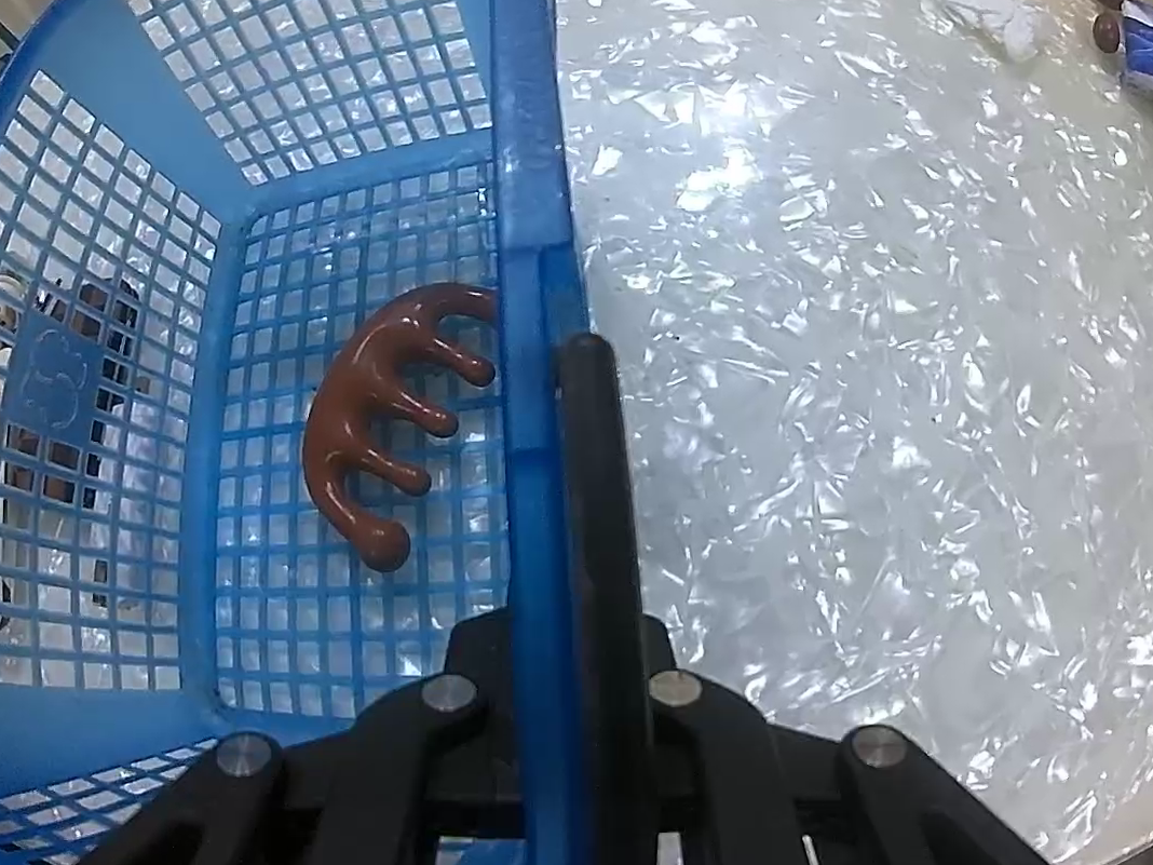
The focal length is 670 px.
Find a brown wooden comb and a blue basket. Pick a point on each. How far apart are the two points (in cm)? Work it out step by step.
Brown wooden comb: pixel (364, 381), depth ≈ 20.1 cm
Blue basket: pixel (292, 113), depth ≈ 22.2 cm
Offset in the image plane ≈ 10.9 cm
Depth offset = 22.2 - 20.1 = 2.1 cm
Total distance = √(offset in the image plane² + depth offset²) = √(10.9² + 2.1²) = 11.1 cm
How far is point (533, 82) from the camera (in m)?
0.089
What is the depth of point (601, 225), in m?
0.234
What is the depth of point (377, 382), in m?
0.201
